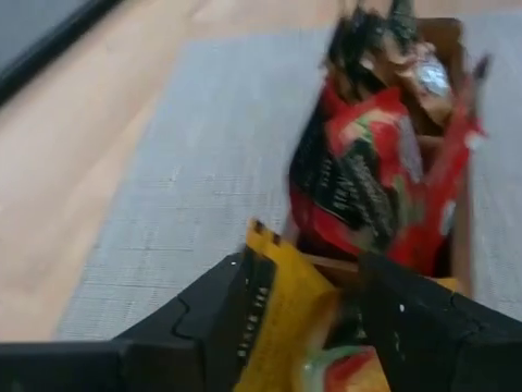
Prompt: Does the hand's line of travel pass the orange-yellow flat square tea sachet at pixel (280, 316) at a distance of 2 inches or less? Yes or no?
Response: yes

